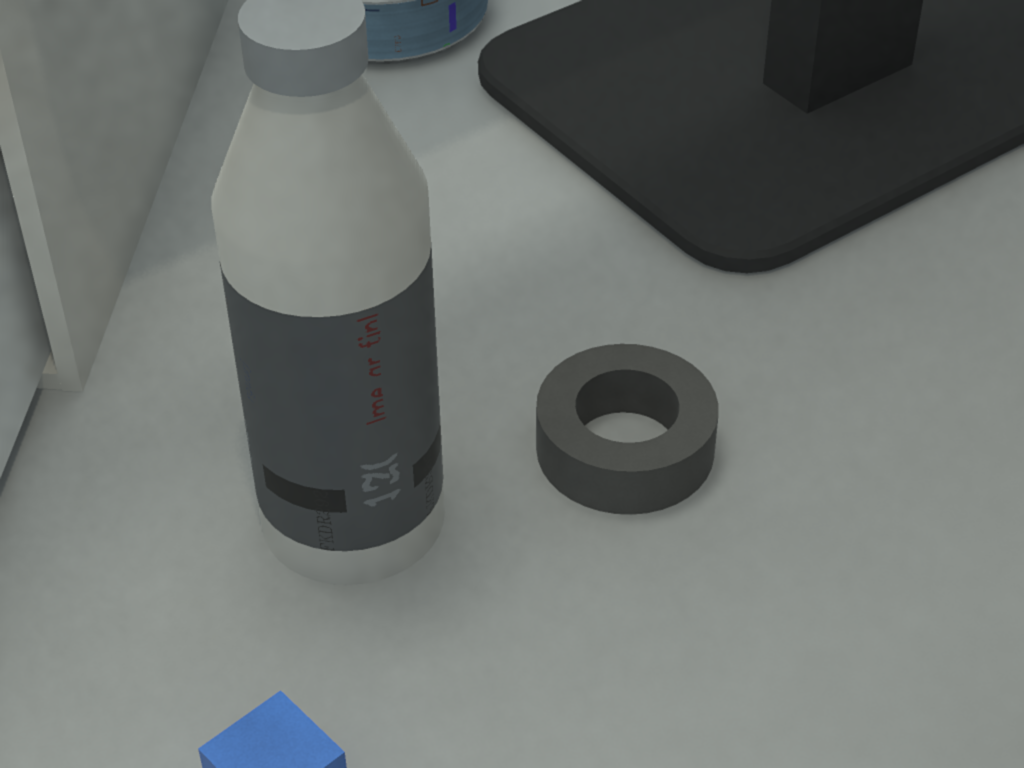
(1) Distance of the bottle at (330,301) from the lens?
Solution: 452mm
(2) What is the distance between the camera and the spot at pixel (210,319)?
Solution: 612mm
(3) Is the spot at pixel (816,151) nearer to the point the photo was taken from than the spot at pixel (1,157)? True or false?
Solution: false
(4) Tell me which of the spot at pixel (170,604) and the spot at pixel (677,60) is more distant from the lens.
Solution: the spot at pixel (677,60)
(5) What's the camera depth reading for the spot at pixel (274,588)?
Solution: 527mm
